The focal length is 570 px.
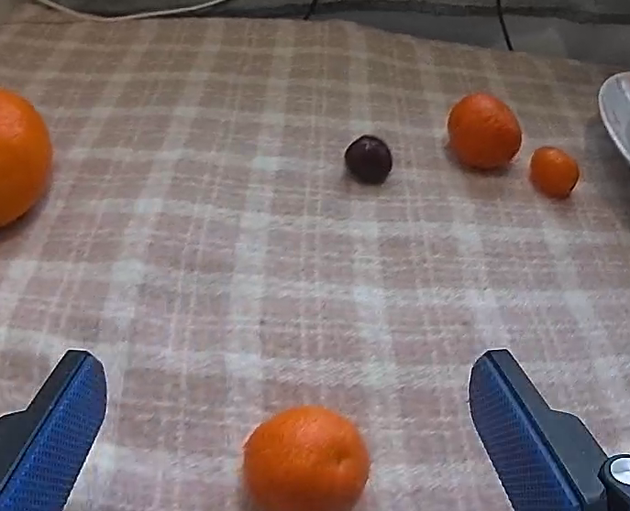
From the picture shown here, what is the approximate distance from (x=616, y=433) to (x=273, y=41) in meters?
0.309

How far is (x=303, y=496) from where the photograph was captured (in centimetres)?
14.4

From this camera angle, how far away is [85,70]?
0.320 metres

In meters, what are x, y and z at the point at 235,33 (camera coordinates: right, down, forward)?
(-0.054, -0.152, 0.363)

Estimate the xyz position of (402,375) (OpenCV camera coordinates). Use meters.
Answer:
(0.032, 0.045, 0.203)

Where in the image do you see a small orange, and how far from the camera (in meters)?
(306, 469), 0.146 meters

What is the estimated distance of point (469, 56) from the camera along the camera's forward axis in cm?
38.4

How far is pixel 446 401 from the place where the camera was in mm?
197

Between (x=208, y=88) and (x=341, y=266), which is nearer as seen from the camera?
(x=341, y=266)

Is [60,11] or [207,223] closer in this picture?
[207,223]

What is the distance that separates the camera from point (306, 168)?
280 millimetres

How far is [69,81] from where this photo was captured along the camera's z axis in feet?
1.022

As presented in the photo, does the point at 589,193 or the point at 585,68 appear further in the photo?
the point at 585,68

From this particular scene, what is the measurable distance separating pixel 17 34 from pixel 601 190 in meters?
0.397

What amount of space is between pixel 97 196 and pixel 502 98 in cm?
25.9

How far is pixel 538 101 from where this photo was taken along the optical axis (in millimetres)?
352

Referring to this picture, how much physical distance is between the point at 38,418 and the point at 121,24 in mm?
349

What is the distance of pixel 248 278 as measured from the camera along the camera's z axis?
227 mm
